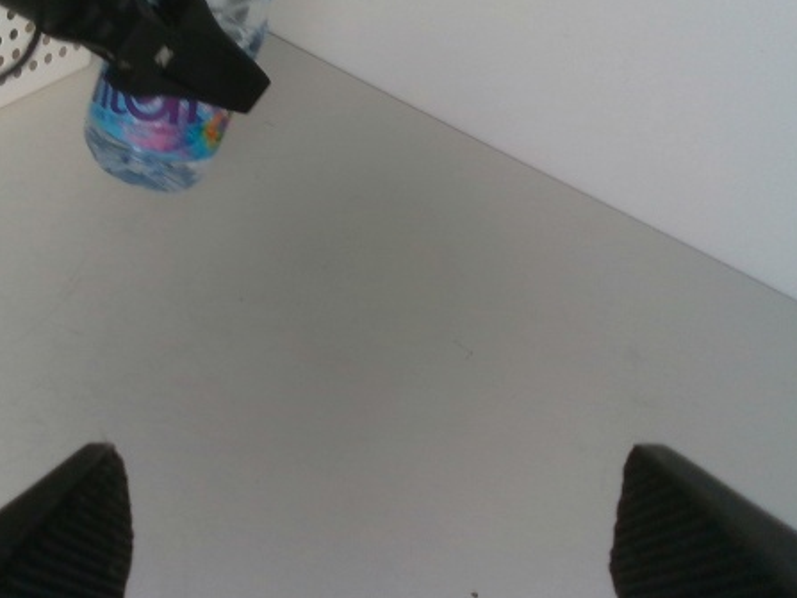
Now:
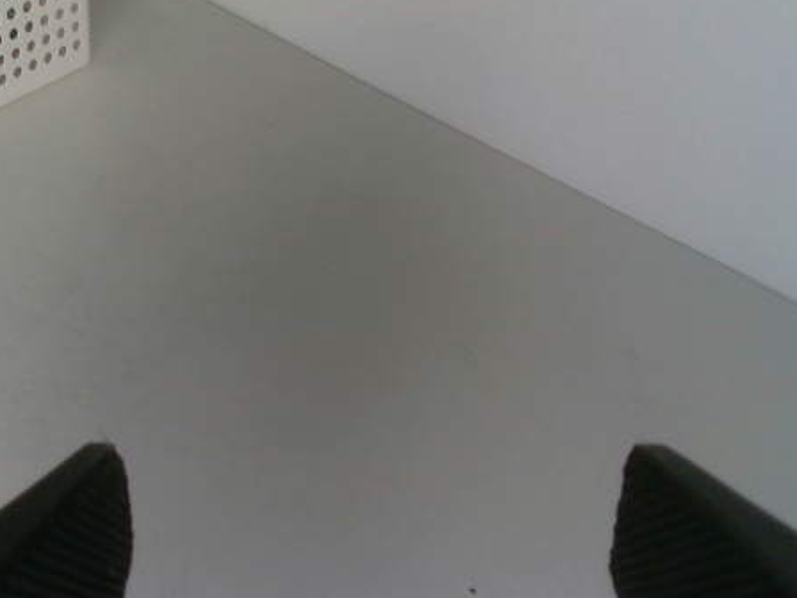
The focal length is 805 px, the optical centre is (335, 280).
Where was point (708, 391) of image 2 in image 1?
[709, 392]
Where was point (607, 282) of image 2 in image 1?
[607, 283]
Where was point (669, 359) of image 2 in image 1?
[670, 360]
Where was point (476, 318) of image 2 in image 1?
[477, 319]
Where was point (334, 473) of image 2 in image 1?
[335, 475]
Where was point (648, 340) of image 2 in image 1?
[649, 340]
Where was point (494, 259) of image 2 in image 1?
[495, 260]
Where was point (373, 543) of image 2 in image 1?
[374, 545]
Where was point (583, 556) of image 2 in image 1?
[585, 557]
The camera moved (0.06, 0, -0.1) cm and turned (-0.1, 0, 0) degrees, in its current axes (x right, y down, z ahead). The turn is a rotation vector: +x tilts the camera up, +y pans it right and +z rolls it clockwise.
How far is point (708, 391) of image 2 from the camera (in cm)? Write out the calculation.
In image 1: (709, 392)
Lens distortion: small
With the camera's turn undone = (709, 392) rotated by (0.1, 0, 0) degrees = (709, 391)
Disparity in x = 709 - 708 = 1 px, too small to triangulate
Estimated depth ≈ 49.6 cm
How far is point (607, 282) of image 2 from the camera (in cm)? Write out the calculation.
In image 1: (607, 283)
Lens distortion: small
With the camera's turn undone = (607, 283) rotated by (0.1, 0, 0) degrees = (607, 282)
Disparity in x = 607 - 607 = 0 px, too small to triangulate
Estimated depth ≈ 56.3 cm
